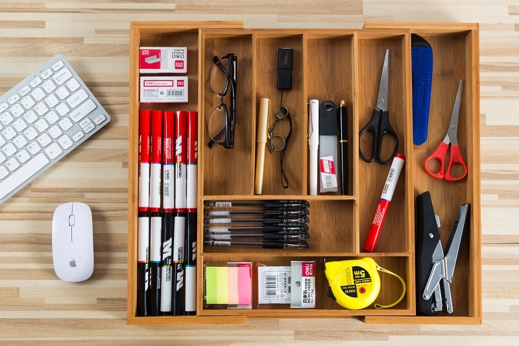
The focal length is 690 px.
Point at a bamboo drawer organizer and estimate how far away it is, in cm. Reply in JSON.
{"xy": [329, 213], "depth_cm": 100.3}
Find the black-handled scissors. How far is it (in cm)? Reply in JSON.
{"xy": [381, 119], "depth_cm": 99.6}
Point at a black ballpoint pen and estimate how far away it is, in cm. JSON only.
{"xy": [263, 204], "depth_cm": 98.6}
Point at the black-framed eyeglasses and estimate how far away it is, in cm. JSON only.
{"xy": [221, 110], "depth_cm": 100.7}
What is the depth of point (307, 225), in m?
1.00
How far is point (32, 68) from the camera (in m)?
1.04
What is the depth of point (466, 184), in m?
1.00
